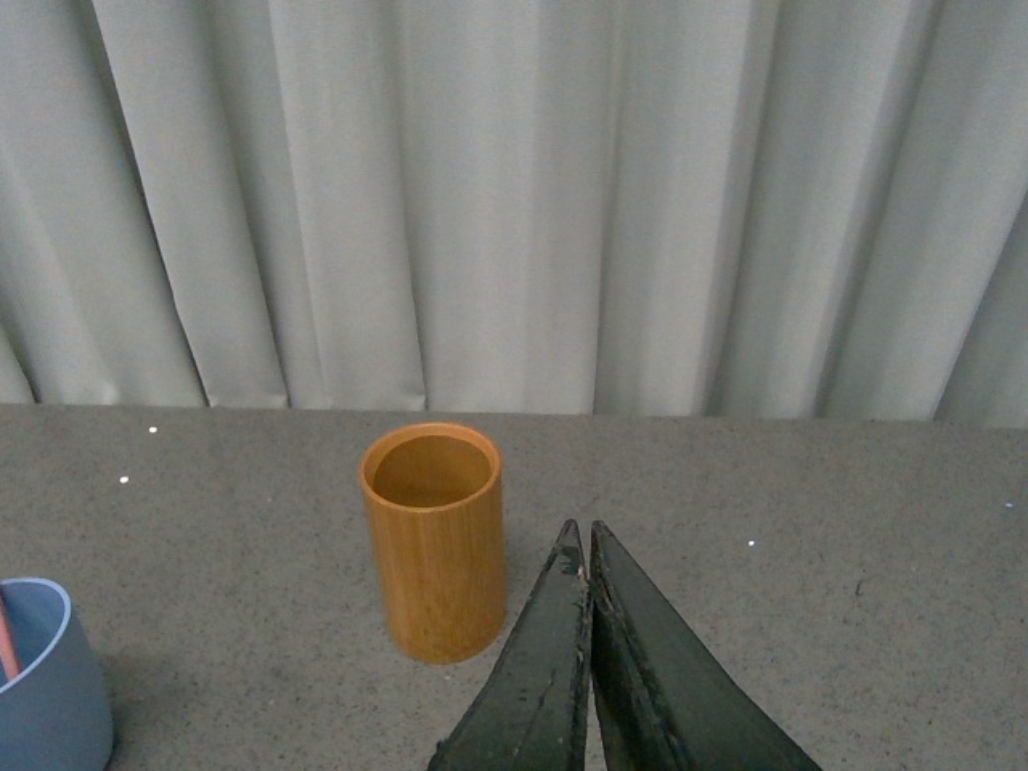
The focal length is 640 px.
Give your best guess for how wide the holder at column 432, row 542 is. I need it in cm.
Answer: about 7.8 cm
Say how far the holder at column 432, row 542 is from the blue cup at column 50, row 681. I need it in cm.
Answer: about 18.7 cm
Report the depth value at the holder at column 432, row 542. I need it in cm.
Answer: about 34.5 cm
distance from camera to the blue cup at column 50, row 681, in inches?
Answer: about 11.6 in
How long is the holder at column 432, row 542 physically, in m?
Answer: about 0.150 m
